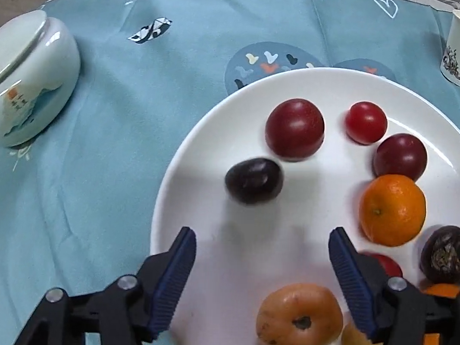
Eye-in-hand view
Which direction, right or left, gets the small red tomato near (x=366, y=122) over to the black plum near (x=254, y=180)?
left
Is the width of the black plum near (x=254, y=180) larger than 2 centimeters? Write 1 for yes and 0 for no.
1
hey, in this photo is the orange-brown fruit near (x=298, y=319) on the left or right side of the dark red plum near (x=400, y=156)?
left
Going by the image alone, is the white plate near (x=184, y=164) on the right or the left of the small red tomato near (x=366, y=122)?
left
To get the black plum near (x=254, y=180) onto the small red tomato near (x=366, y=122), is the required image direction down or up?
up
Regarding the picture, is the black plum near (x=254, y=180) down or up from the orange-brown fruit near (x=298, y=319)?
up
